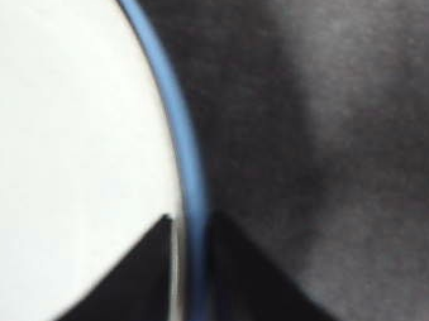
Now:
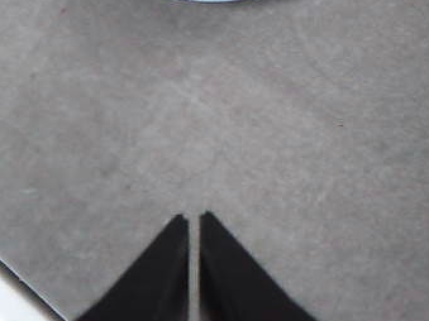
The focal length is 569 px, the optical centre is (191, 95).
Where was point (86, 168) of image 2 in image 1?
out of view
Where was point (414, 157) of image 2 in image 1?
out of view
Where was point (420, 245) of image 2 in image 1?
out of view
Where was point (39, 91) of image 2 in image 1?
out of view
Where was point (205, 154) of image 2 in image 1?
out of view
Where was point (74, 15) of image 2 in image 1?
out of view
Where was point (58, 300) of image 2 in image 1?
out of view
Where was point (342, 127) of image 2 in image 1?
out of view
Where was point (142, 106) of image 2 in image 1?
out of view
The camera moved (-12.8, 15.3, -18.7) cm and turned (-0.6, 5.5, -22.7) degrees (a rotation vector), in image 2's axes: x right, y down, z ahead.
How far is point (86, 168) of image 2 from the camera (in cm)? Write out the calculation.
Same point in image 1: out of view, so can't triangulate
Depth by eye ≈ 34.5 cm
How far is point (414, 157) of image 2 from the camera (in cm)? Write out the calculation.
Same point in image 1: out of view, so can't triangulate
Depth by eye ≈ 29.8 cm
